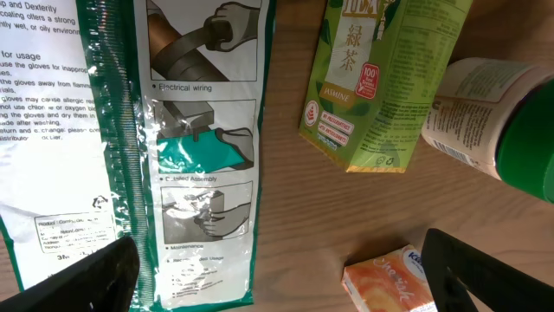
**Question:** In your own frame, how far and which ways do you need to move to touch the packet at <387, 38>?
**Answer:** 4.6 cm to the right, then 6.7 cm up, then 5.4 cm forward

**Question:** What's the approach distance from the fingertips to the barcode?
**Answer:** 8.7 cm

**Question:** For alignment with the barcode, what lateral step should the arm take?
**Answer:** 11.5 cm to the right

